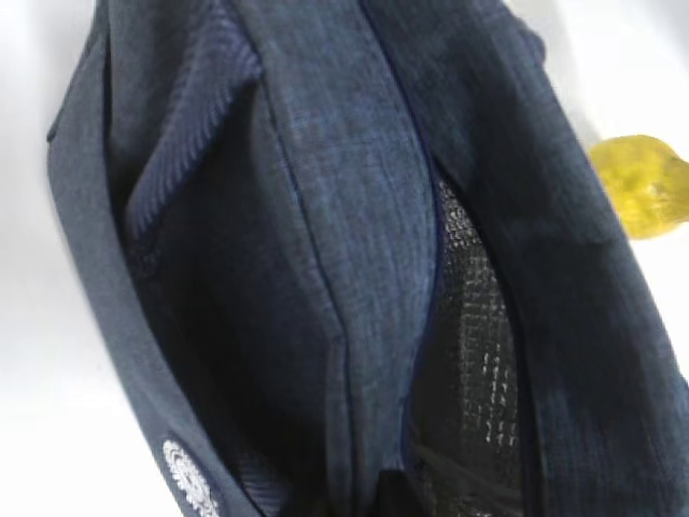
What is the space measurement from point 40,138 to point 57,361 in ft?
0.365

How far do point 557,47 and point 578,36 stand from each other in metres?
0.026

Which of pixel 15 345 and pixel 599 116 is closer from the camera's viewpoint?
pixel 15 345

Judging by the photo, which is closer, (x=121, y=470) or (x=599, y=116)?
(x=121, y=470)

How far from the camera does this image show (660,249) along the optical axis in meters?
0.436

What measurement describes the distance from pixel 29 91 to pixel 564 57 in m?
0.368

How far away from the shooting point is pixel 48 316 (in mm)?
267

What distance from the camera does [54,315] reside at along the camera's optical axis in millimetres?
268

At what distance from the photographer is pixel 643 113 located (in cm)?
44.6

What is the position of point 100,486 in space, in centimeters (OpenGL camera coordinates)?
(-12.3, -12.3, -26.9)

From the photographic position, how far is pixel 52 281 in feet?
0.875

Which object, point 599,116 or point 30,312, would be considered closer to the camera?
point 30,312

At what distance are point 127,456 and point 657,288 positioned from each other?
402mm

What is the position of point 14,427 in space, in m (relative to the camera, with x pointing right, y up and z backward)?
(-0.160, -0.090, -0.258)

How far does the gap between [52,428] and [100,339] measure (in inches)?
1.89

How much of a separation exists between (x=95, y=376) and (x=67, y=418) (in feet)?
0.076

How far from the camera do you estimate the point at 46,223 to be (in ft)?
0.870

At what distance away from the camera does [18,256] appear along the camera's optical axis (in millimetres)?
263

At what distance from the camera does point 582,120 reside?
1.373 ft

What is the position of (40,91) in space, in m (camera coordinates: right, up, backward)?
(-0.155, 0.076, -0.272)

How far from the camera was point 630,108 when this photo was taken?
44.0 centimetres
